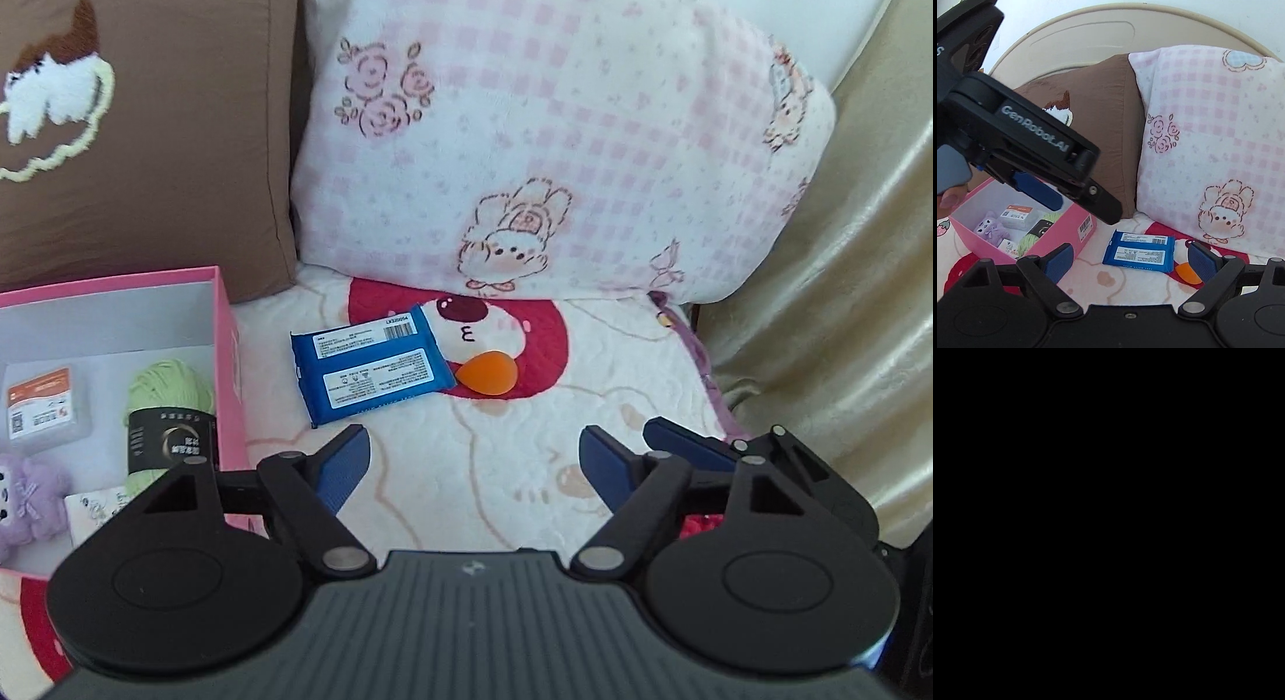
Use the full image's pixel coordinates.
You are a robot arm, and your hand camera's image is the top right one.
1. What's the physical length of the blue packet @ column 1139, row 252? Use a full sentence.
A ruler laid along the blue packet @ column 1139, row 252 would read about 12.7 cm.
2. From where this photo was taken, how far away is the blue packet @ column 1139, row 252? Use a full sentence.
Looking through the camera, the blue packet @ column 1139, row 252 is about 38.7 cm away.
